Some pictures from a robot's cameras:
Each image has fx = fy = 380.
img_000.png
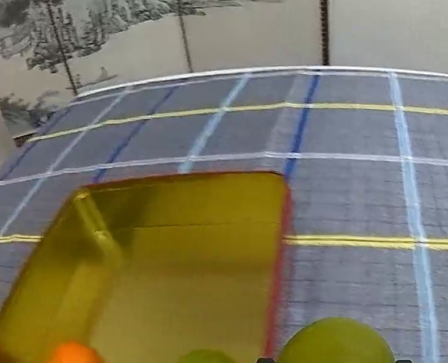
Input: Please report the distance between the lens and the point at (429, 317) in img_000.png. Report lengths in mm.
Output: 187
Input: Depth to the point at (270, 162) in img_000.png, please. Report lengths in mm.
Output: 349
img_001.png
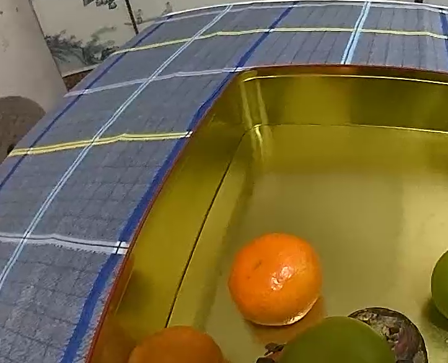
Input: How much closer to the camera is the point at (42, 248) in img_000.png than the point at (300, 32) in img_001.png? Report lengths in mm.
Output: 164
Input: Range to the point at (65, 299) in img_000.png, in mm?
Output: 267
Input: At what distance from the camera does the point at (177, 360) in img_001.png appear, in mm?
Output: 132
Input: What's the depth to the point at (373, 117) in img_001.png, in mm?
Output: 242
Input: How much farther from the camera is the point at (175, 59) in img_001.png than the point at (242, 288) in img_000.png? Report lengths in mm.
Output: 203
